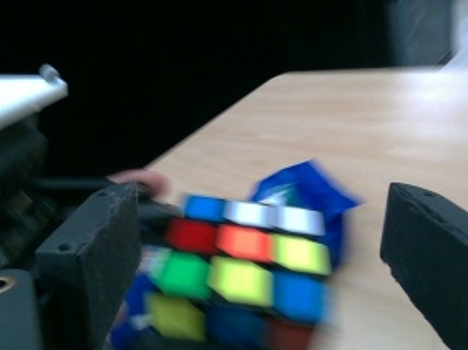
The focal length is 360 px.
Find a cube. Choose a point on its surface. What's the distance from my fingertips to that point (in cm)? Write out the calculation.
Where the fingertips would meet: at (259, 210), depth ≈ 11.2 cm
Cube: at (238, 274), depth ≈ 11.7 cm
Ahead = object depth - fingertip depth = 11.7 - 11.2 = 0.5 cm
Right of the fingertips ≈ -0.7 cm
Down from the fingertips ≈ 2.1 cm
Total distance = √(ahead² + right² + down²) = √(0.5² + (-0.7)² + 2.1²) = 2.3 cm
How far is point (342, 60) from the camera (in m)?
1.333
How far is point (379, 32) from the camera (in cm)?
129.5
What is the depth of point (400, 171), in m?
0.328
